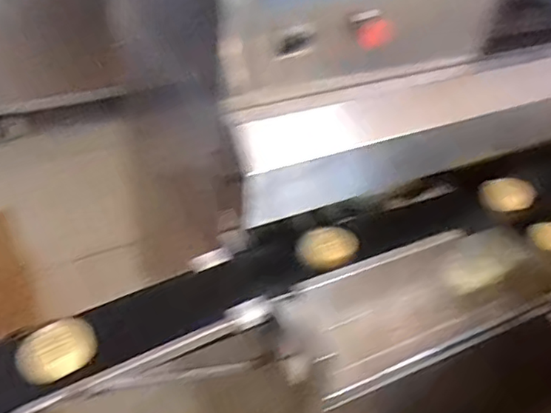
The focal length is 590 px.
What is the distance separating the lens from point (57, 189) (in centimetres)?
253.9

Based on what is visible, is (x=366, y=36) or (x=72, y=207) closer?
(x=366, y=36)

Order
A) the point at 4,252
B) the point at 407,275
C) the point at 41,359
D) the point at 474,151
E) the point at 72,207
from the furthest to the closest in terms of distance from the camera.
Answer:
the point at 72,207, the point at 4,252, the point at 474,151, the point at 407,275, the point at 41,359

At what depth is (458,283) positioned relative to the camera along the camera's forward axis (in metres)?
1.046

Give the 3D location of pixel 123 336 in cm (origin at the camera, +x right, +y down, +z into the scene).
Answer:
(-21.5, 18.3, 83.5)

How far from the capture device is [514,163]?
1394 mm

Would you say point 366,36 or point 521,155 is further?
point 521,155

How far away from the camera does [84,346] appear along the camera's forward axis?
0.804 meters

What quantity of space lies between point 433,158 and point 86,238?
1.746 metres

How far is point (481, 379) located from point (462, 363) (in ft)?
0.177

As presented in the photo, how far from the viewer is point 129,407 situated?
1.356 meters

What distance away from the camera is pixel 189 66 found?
1.808 m

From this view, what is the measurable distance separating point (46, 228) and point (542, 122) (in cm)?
213.9

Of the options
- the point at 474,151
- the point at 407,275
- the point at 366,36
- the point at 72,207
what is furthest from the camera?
the point at 72,207

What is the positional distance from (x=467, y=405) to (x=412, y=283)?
0.497 metres

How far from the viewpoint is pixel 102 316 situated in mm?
834

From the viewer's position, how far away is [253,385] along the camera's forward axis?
4.487 feet

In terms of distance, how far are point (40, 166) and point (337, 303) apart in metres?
1.902

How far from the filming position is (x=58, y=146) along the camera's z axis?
240.6 cm

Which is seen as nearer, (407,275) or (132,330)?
(132,330)

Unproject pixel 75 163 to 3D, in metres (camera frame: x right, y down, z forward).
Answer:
(-0.816, -0.177, 2.408)

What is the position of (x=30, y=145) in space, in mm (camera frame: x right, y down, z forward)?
(-1030, -257, 2478)

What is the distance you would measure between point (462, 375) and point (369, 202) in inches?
21.29
